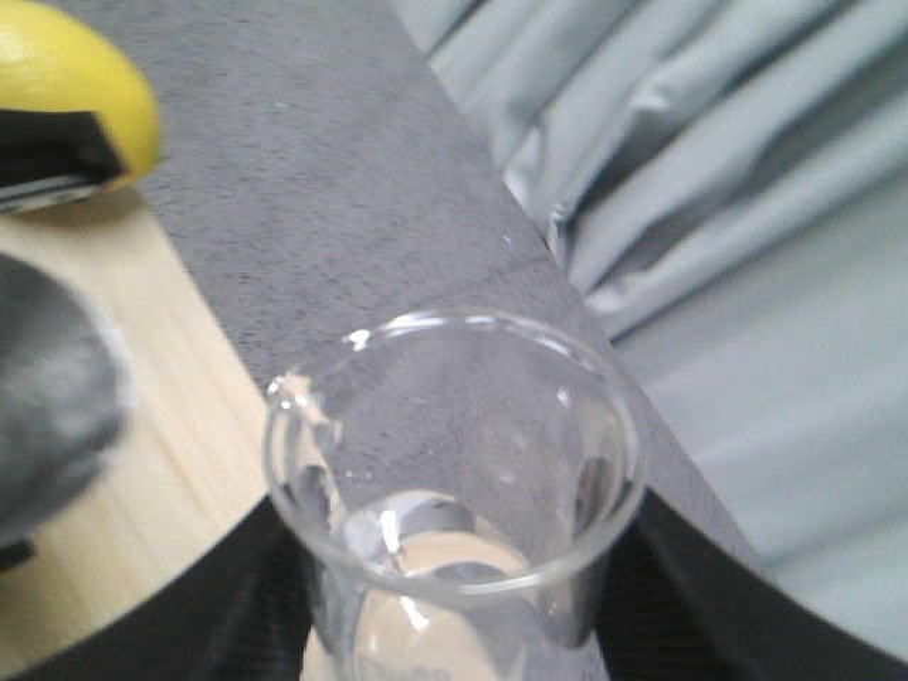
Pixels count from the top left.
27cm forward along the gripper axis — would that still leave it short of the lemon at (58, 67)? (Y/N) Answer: N
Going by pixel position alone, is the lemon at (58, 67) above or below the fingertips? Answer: above
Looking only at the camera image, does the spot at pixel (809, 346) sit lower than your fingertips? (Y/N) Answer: N
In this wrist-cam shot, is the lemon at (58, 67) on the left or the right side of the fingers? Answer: left
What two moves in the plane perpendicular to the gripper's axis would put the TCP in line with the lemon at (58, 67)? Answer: left 13.2cm / up 6.9cm
